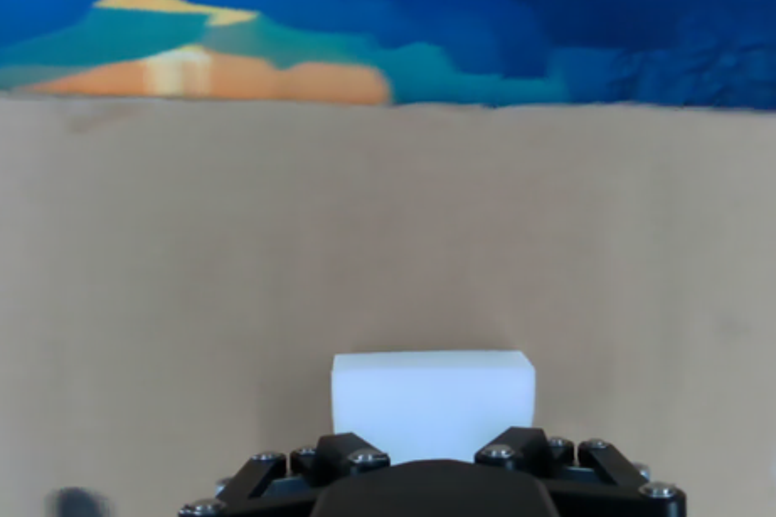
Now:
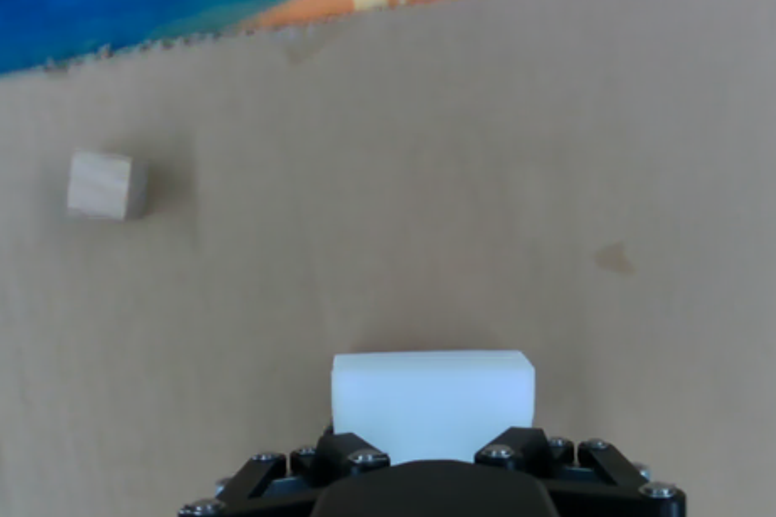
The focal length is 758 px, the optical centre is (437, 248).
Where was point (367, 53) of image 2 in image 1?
[156, 136]
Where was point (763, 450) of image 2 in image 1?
out of view
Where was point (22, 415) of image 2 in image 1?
out of view
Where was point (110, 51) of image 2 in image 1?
out of view
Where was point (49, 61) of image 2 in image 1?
out of view
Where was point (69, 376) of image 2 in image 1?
out of view
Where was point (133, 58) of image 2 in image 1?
out of view
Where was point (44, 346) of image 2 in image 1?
out of view
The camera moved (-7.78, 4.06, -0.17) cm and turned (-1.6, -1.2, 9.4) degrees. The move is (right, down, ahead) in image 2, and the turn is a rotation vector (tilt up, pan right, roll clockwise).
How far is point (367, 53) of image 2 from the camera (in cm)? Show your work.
Same point in image 1: (156, 136)
Lens distortion: small
Corrected for the turn = (156, 136) rotated by (1.6, 1.2, -9.4) degrees = (157, 161)
Shift in x = 157 - 367 = -210 px
Pixels from centre = 157 - 437 = -280 px
Depth = (focal length × move right - pixels from centre × move ahead) / shift = (758 × (-7.78) - (-280) × (-0.17)) / (-210) = (-5897.24 - 47.6) / (-210) = -5944.84 / (-210) = 28.3 cm
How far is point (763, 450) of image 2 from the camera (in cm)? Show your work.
Same point in image 1: out of view, so can't triangulate
Estimated depth ≈ 30.4 cm
